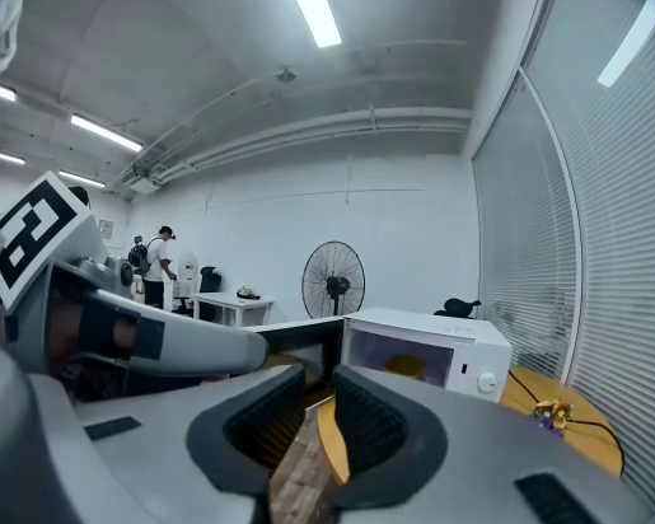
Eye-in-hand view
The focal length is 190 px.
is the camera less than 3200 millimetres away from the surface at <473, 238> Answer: Yep.
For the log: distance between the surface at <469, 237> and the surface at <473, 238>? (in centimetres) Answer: About 4.1 centimetres.
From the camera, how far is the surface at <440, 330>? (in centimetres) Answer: About 41.6 centimetres.
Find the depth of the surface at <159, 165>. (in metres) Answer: About 2.747 metres.
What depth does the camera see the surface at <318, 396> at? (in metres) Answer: About 0.460 metres.
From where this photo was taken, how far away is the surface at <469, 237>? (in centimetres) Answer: About 167.8 centimetres.
